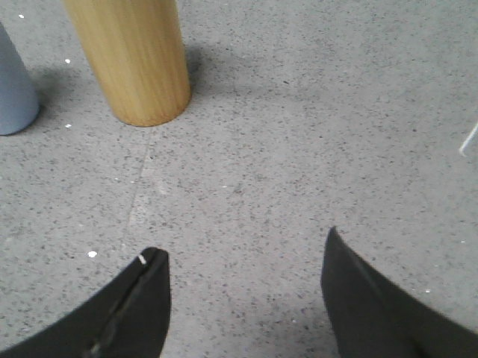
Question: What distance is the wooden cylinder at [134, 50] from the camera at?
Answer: I'd say 10.7 inches.

